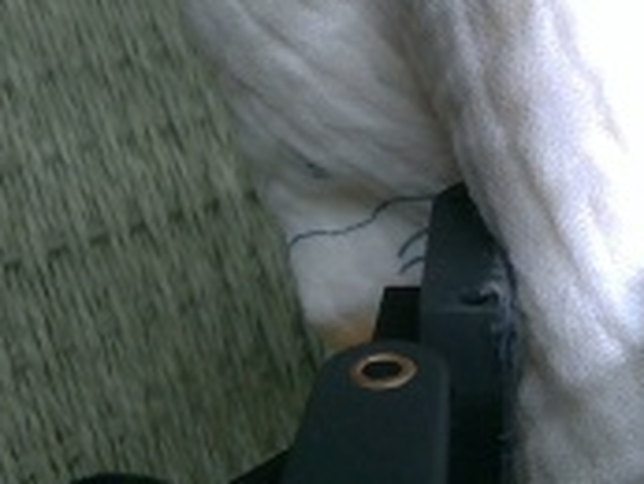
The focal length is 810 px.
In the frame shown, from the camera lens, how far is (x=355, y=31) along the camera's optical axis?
9.1 centimetres

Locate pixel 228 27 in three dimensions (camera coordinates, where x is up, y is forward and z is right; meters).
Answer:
(0.025, 0.097, -0.010)

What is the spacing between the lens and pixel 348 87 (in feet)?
0.307

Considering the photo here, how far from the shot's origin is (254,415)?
22.7cm

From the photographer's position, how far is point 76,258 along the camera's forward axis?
0.231 m

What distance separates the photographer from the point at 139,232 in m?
0.236

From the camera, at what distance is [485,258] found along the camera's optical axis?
83mm

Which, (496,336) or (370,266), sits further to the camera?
(370,266)

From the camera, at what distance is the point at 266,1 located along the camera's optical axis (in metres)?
0.094

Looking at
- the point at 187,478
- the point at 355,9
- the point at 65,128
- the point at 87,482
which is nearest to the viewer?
the point at 87,482

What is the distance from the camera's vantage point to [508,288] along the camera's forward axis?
8.0 cm

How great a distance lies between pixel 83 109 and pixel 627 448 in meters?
0.198

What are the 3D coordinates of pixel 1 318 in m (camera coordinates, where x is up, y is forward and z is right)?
(-0.019, 0.225, -0.078)

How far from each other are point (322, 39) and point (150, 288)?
0.493ft

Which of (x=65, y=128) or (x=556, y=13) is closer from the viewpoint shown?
(x=556, y=13)

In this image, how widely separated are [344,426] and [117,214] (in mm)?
181

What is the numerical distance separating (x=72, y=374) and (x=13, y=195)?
0.050m

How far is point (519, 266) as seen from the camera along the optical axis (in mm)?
82

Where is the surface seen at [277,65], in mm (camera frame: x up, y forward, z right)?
(20, 95, -5)

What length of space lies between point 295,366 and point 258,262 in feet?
0.102

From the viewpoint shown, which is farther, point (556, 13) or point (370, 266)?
point (370, 266)

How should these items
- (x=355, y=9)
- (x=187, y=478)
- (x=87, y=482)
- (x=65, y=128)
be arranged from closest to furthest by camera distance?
(x=87, y=482), (x=355, y=9), (x=187, y=478), (x=65, y=128)
